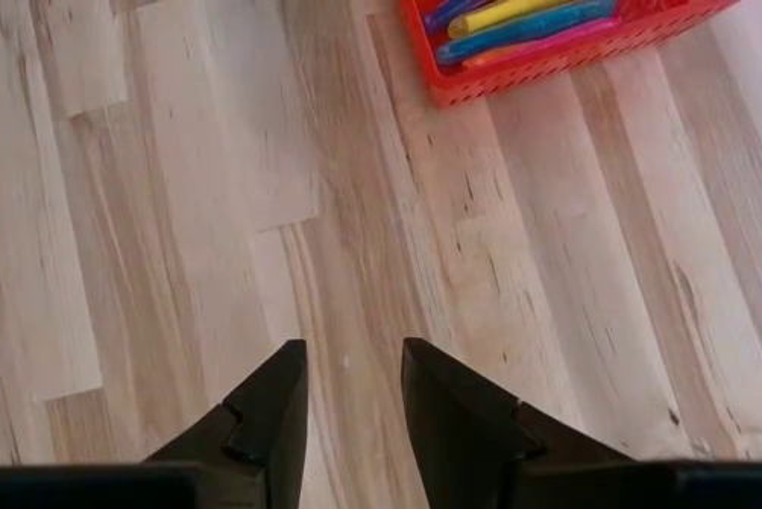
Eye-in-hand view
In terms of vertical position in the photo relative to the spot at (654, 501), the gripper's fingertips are further up.
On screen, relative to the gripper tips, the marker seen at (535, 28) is higher.
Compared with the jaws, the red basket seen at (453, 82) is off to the right.
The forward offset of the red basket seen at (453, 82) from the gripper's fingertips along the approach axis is 12 cm.
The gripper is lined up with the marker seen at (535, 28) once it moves 10 cm to the right and 8 cm up.
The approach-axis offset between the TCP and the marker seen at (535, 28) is 17 cm.
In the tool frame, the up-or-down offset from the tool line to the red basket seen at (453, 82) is 6 cm up.
